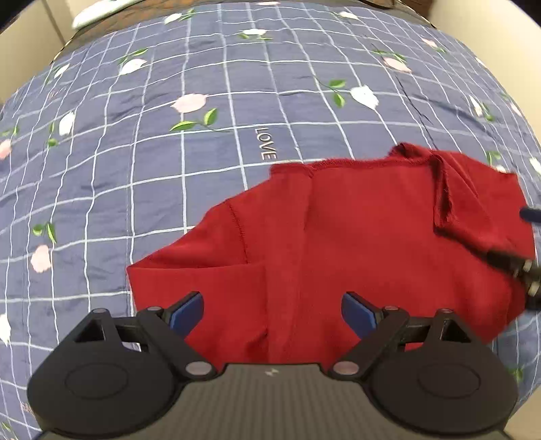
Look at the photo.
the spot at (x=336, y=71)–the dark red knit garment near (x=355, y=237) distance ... 28.9 cm
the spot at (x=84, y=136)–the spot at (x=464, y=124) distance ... 65.7 cm
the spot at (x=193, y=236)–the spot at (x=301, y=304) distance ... 12.0 cm
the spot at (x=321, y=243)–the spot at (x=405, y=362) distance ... 17.3 cm
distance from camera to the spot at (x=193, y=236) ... 23.7 cm
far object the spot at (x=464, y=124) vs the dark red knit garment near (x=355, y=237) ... the spot at (x=464, y=124)
